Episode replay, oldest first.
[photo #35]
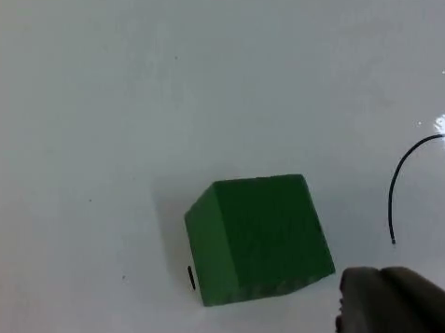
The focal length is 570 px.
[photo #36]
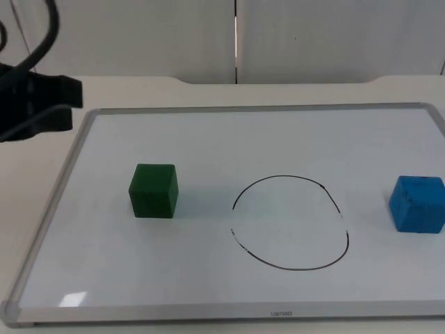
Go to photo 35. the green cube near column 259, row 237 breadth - 7.0 cm
